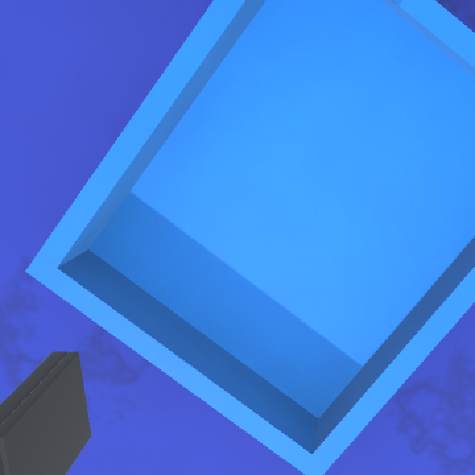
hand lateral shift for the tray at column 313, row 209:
Left: 0.5 in
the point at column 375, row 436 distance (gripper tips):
5.3 in
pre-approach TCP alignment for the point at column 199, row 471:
Left: 2.3 in, then down: 3.6 in
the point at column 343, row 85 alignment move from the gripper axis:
Left: 0.1 in, then up: 2.0 in
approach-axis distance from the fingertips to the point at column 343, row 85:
4.4 in
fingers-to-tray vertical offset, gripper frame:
Up: 0.4 in
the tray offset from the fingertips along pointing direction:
4.4 in
